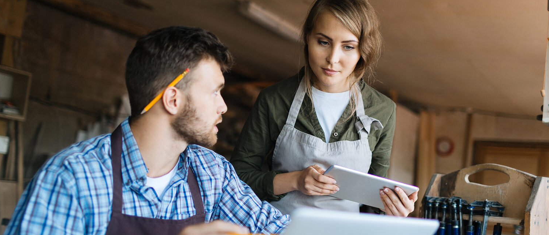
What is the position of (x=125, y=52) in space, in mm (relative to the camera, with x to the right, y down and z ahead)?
(-1912, -829, 5520)

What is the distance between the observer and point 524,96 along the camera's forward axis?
607 centimetres

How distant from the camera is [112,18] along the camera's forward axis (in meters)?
5.07

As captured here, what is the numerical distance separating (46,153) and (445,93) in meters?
5.61

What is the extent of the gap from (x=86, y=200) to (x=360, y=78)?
4.36 feet

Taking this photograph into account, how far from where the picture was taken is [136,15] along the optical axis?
506 cm

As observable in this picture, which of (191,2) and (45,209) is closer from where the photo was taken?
(45,209)

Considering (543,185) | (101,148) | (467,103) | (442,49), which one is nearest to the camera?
(101,148)

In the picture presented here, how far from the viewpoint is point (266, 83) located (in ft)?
20.8

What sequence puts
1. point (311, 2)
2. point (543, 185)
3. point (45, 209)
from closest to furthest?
1. point (45, 209)
2. point (543, 185)
3. point (311, 2)

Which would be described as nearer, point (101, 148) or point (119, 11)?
point (101, 148)

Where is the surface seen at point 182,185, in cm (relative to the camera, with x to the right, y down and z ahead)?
(-31, 23, 144)

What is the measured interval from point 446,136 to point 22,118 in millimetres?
7190

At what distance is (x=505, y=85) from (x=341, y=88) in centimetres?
445

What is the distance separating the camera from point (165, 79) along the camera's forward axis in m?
1.38

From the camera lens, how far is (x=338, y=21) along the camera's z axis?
1.79 meters

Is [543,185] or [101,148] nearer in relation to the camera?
[101,148]

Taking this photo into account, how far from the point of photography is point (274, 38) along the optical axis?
16.5 ft

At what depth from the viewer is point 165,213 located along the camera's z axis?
136 cm

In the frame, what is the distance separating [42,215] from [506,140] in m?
8.30

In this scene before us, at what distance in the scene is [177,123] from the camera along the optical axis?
4.55 ft

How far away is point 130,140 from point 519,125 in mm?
8027

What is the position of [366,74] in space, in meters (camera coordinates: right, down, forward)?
(0.47, -0.22, 2.20)
